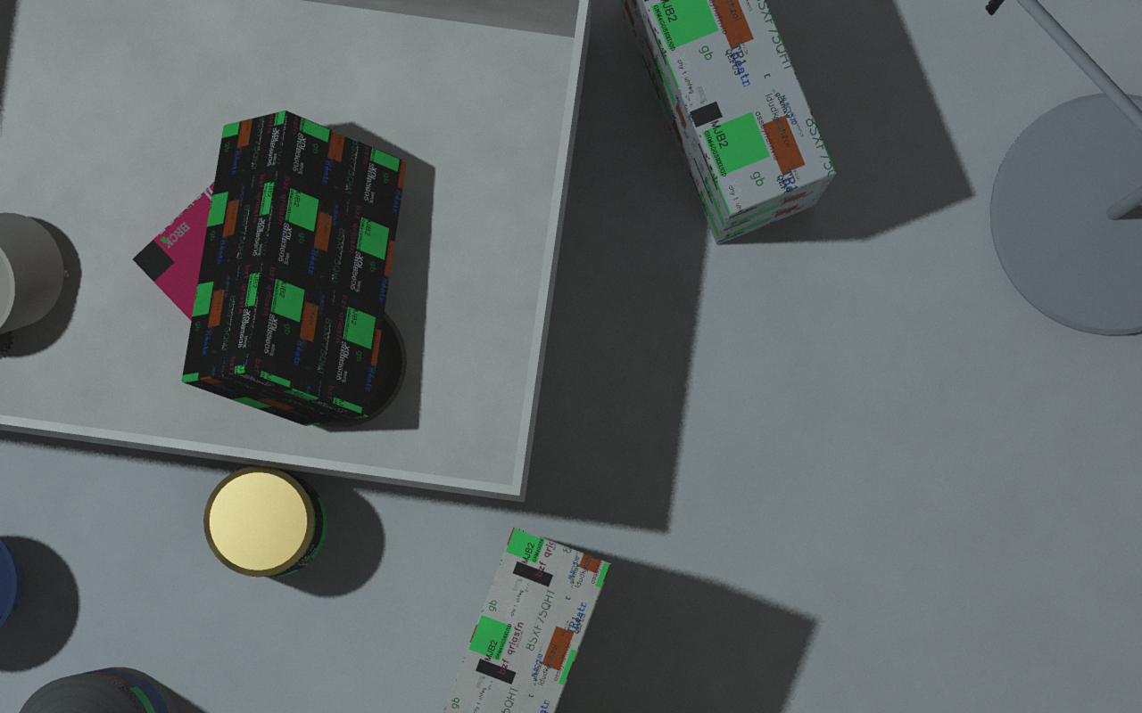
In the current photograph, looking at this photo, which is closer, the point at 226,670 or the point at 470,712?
the point at 470,712

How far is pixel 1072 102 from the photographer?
91.52 inches

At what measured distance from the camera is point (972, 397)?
2.33m

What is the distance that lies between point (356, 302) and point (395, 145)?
0.14 metres

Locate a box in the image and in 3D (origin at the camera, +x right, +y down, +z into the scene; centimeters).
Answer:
(294,270), at (-16.5, -5.1, 221.0)

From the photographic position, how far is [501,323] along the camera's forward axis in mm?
2326

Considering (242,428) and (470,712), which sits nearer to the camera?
(470,712)

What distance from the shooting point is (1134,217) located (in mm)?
2319

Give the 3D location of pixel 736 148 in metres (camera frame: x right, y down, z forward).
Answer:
(0.096, -0.120, 2.138)

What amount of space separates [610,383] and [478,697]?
1.152ft

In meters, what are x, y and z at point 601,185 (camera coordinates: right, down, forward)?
(0.019, -0.108, 2.334)

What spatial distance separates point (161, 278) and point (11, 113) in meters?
0.15

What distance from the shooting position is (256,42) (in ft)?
7.67

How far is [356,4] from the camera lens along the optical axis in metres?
2.32

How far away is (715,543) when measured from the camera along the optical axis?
232.2cm

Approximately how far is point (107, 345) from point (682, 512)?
1.235 feet

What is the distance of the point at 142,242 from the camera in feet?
7.64
